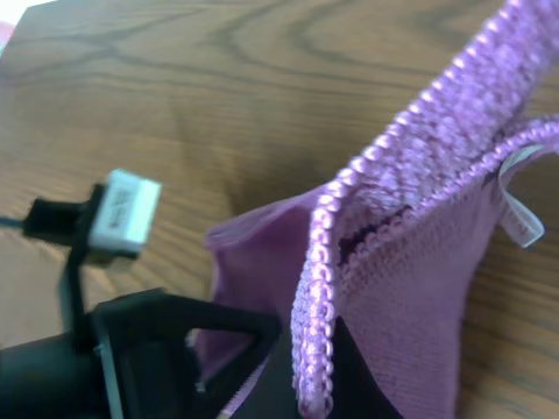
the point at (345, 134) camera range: 251 mm.
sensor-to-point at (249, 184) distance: 283 mm.
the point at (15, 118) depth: 553 mm.
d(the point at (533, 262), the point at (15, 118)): 638 mm.
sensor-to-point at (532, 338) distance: 164 mm.
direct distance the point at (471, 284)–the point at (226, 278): 151 mm.
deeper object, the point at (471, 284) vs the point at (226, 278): The point at (226, 278).
